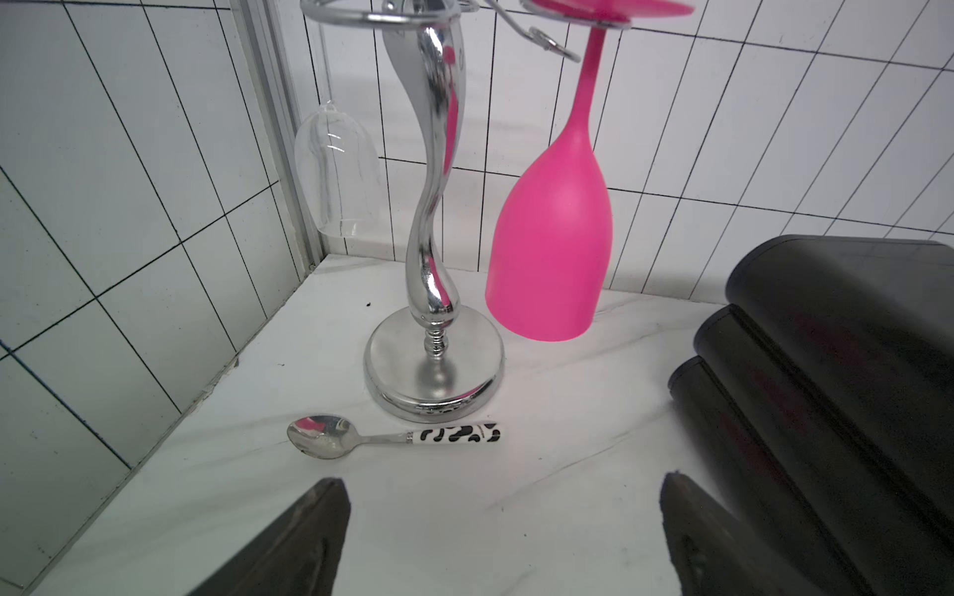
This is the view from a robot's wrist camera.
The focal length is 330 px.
Query: How deep is the spoon at column 395, row 437 relative to the fingertips, in the gripper's pointing direction?
Result: about 150 millimetres
Query: L/R offset to the spoon at column 395, row 437 from the tips?
Result: left 84 millimetres
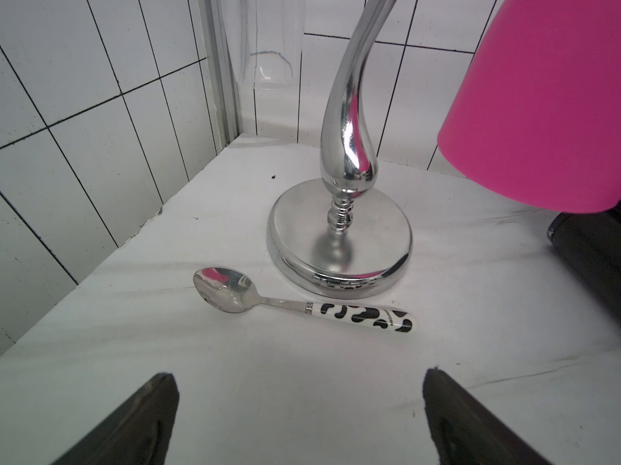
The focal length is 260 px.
Query: How deep is the chrome stand at column 339, row 237 relative to the fingertips, in the gripper's pointing direction?
Result: about 172 millimetres
Query: L/R offset to the spoon at column 303, row 308 from the tips?
Result: right 12 millimetres
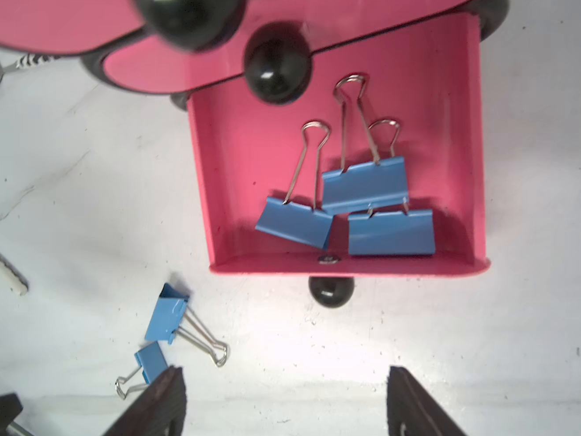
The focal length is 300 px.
Query: How deep is the open bottom drawer at column 229, row 170 relative to the fingertips, in the gripper's pointing direction?
Result: about 151 millimetres
Query: L/R offset to the open bottom drawer at column 229, row 170 from the tips?
Result: left 45 millimetres
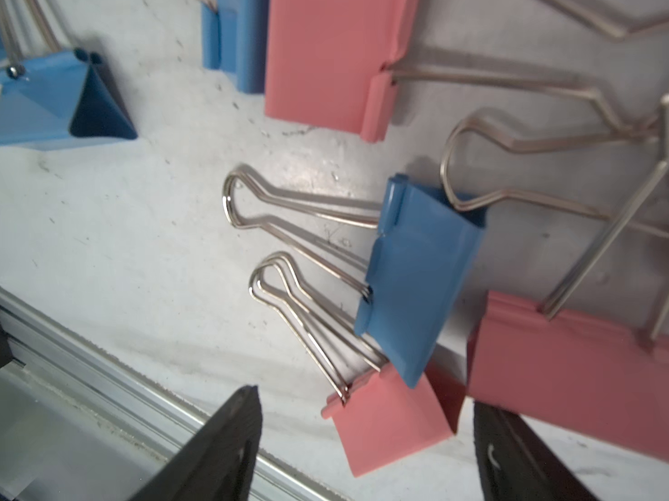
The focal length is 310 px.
Query: L/R offset to the small blue clip at column 417, row 277 from the tips?
Result: right 12 millimetres
